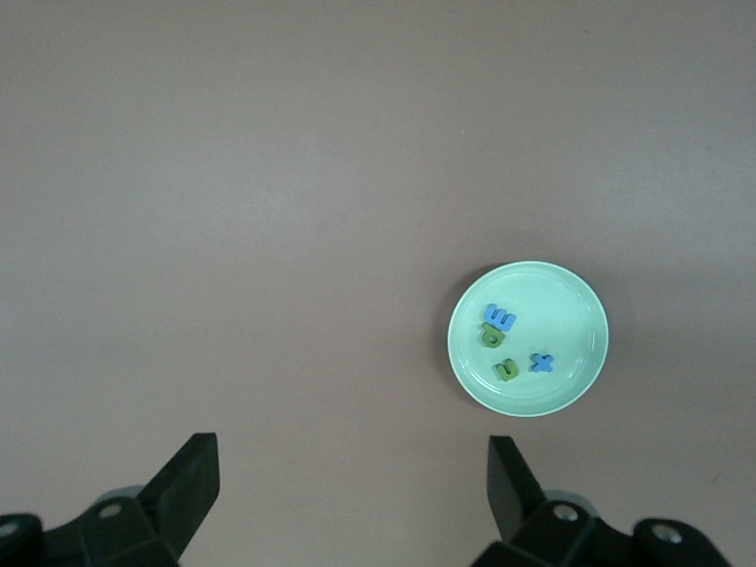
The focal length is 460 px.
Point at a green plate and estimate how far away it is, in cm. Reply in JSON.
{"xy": [568, 314], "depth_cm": 58.5}
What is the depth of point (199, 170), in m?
0.591
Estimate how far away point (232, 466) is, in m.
0.642
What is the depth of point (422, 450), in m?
0.625
